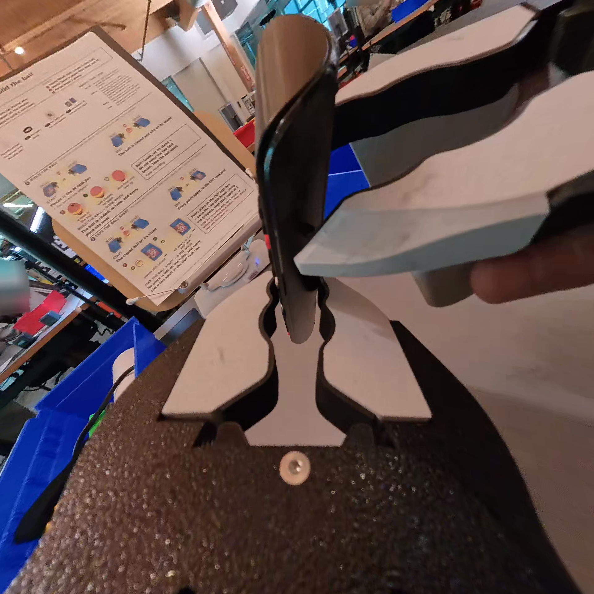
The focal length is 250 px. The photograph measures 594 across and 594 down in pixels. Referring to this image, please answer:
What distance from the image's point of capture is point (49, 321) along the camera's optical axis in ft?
4.63

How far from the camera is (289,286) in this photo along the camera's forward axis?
0.310 feet

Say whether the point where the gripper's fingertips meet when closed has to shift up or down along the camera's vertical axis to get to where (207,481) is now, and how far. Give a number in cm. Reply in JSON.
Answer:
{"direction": "down", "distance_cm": 4.5}

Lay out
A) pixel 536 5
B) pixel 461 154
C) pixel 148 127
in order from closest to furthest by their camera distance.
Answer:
pixel 461 154 → pixel 536 5 → pixel 148 127

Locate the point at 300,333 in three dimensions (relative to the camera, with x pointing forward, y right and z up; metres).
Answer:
(0.132, 0.002, -0.020)

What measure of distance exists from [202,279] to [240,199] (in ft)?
0.54

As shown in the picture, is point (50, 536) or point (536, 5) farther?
point (536, 5)

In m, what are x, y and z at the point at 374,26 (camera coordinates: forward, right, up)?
(2.691, 0.837, 2.922)

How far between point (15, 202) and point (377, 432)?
5.97 meters

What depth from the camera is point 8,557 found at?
0.26 metres

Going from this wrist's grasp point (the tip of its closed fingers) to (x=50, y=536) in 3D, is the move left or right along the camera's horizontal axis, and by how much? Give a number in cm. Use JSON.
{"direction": "left", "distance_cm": 4.3}

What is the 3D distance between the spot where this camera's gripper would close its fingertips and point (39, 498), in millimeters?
417

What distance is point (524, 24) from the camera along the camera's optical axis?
0.08 m

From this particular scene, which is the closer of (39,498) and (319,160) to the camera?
(319,160)

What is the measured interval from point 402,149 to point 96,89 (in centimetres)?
58.5

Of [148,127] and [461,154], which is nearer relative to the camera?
[461,154]

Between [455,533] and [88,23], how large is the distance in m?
7.11

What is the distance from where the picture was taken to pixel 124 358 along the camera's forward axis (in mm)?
427

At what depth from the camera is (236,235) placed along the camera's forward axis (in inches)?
17.36

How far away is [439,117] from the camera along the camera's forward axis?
9.8 cm

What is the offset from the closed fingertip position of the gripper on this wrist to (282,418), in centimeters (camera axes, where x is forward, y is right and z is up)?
(13.3, -1.5, -14.5)

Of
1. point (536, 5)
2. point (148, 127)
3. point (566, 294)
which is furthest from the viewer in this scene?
point (148, 127)

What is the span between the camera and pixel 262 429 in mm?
281

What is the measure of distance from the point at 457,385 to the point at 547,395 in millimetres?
177

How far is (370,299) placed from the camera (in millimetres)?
325

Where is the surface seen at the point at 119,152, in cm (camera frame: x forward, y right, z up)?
(42.1, -30.0, 24.5)
